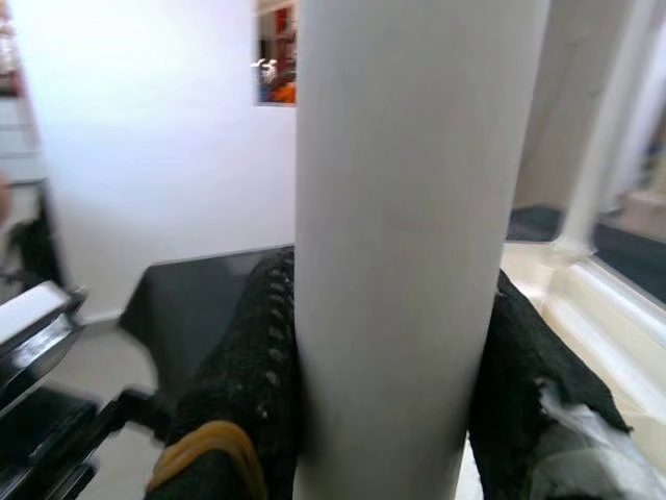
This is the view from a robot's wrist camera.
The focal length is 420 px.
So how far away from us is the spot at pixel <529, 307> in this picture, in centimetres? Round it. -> The spot at pixel <529, 307> sits about 7 cm away.
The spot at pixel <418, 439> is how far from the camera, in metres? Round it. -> Roughly 0.06 m from the viewpoint.
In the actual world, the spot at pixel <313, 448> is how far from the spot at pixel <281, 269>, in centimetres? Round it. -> Approximately 3 cm.
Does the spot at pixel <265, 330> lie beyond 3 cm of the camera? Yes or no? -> yes
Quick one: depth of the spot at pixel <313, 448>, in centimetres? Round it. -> The camera is 7 cm from the spot at pixel <313, 448>.
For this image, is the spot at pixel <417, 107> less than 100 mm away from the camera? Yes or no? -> yes
